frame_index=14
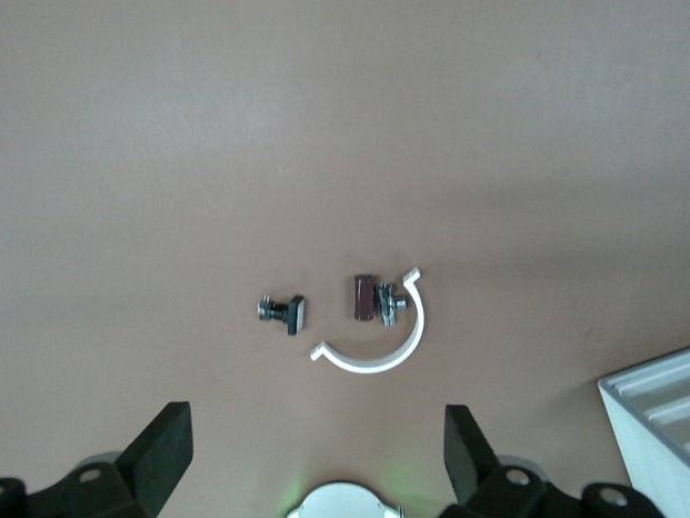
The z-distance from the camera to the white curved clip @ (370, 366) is 24.8in.
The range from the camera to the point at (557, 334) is 24.5in.
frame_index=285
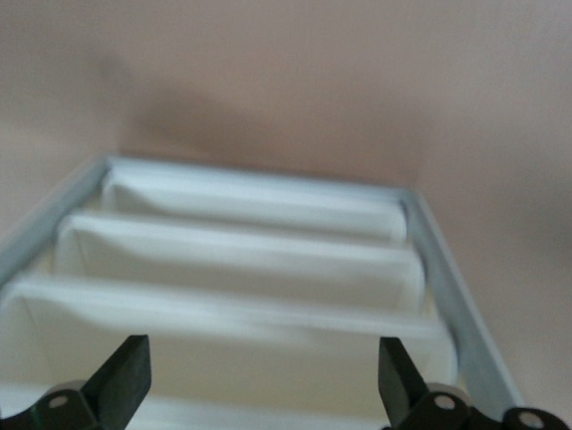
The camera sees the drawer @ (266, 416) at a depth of 7.1in.
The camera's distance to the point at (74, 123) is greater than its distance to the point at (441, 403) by 8.9in.
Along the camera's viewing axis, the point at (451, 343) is 8.8in out.
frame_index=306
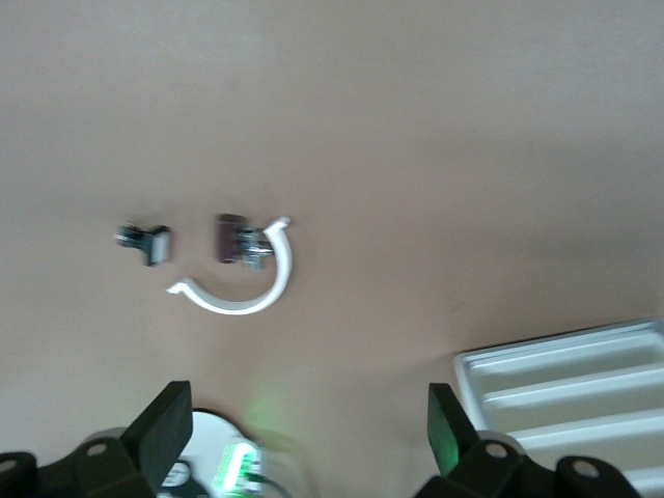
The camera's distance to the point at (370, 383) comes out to 24.9in.
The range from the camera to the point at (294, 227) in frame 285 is 13.6in.
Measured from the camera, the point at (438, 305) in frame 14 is 24.2in away.
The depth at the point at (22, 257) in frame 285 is 9.2in.
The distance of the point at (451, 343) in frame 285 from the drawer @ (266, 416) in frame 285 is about 4.5in.
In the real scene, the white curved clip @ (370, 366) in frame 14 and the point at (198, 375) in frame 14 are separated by 10.5in, point to point.
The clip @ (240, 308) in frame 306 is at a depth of 22.7in.
